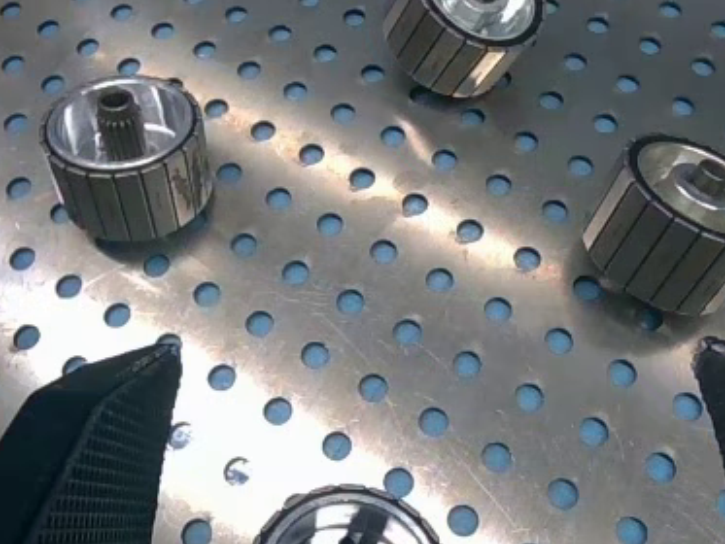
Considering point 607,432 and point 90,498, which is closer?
point 90,498

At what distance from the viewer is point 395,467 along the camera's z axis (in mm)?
176

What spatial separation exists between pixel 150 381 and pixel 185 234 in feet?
0.375

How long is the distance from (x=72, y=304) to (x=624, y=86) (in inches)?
6.63

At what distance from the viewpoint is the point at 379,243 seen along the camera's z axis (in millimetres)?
204

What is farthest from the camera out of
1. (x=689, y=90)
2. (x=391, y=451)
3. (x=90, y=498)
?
(x=689, y=90)

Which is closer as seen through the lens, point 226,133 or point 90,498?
point 90,498

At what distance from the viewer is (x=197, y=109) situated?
0.622 ft

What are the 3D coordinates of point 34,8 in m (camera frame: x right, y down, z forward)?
(-0.101, -0.081, 0.234)

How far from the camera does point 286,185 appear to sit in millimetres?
209

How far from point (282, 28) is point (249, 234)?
0.239 ft

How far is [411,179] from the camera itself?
211mm

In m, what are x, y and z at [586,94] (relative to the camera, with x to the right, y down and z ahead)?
(0.066, -0.052, 0.227)

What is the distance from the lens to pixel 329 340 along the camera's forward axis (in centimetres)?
18.9

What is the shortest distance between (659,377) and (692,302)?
0.81 inches

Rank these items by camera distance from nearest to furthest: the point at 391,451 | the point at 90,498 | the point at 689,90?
the point at 90,498
the point at 391,451
the point at 689,90

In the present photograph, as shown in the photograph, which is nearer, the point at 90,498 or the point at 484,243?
the point at 90,498

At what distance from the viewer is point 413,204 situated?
209 mm

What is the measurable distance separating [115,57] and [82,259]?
6.7 centimetres

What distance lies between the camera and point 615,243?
18.2cm

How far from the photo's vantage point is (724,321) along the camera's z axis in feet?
0.643

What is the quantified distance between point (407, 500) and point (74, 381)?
0.349ft

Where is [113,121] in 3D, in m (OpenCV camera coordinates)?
(-0.059, -0.035, 0.180)
